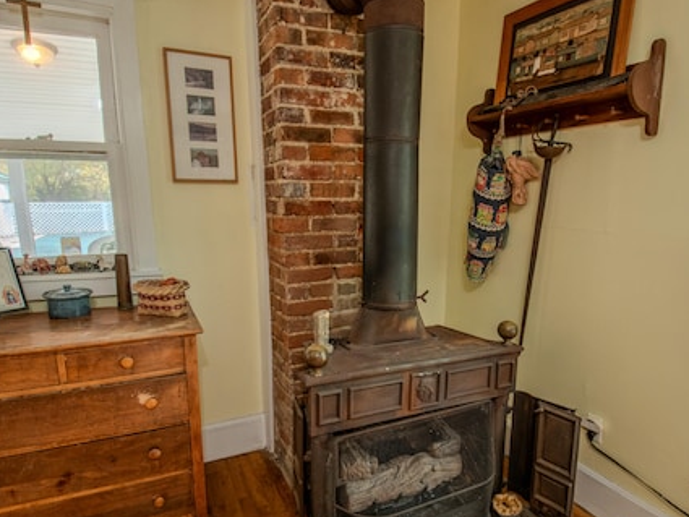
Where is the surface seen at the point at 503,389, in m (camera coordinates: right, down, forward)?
(0.61, 0.50, 1.67)

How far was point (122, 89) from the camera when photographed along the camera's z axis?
6.62 feet

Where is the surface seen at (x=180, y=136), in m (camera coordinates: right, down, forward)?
(-0.71, -0.53, 2.11)

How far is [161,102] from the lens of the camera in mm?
2082

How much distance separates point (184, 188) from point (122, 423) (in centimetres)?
104

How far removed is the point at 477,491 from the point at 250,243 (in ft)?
4.88

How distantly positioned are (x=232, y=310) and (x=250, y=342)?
195 mm

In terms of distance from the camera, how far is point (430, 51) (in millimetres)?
2397

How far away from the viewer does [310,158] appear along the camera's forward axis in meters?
1.88

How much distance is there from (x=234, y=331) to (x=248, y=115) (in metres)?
1.03

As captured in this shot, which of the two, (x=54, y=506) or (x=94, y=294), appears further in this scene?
(x=94, y=294)

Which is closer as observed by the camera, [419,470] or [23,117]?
[419,470]

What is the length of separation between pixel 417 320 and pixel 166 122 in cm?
139

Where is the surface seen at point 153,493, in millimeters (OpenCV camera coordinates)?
(-701, 873, 1681)

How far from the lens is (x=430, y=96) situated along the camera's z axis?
2428mm

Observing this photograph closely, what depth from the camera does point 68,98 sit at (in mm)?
2000

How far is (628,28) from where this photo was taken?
1604mm

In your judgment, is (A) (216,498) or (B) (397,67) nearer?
(B) (397,67)

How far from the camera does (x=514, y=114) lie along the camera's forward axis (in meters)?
1.93

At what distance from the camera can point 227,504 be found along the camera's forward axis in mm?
1945

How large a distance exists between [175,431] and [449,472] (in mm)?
1036
